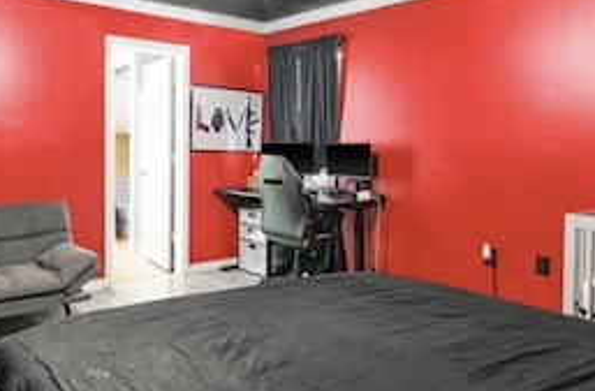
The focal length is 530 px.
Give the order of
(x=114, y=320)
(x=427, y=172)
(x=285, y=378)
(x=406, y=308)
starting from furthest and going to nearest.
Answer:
1. (x=427, y=172)
2. (x=406, y=308)
3. (x=114, y=320)
4. (x=285, y=378)

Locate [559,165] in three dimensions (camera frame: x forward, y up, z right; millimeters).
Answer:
(3955, 233, 1591)

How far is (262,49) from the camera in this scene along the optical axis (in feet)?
18.2

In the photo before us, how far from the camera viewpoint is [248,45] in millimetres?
5408

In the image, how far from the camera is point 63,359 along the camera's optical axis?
1405mm

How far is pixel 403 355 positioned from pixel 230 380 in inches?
20.7

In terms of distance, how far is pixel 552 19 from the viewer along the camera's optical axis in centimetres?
386

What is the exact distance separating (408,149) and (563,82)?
3.79ft

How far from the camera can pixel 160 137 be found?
522 centimetres

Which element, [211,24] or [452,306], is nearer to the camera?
[452,306]

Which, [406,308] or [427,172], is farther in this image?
[427,172]

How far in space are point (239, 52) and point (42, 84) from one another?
216cm

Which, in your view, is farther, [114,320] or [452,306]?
[452,306]

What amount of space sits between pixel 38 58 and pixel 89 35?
0.50m

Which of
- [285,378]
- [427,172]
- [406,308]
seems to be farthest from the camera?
[427,172]

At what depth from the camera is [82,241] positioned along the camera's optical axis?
13.7 feet

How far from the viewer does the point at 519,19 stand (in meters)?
3.98

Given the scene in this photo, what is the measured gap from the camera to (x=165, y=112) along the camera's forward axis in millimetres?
5042

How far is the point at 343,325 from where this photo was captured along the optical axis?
6.16 ft

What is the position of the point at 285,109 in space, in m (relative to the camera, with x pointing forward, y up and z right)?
(5.39, 0.88, -0.19)

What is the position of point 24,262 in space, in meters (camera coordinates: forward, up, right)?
(3.44, -0.48, -1.95)

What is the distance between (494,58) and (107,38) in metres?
2.97

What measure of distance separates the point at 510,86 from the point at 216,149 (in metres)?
2.54
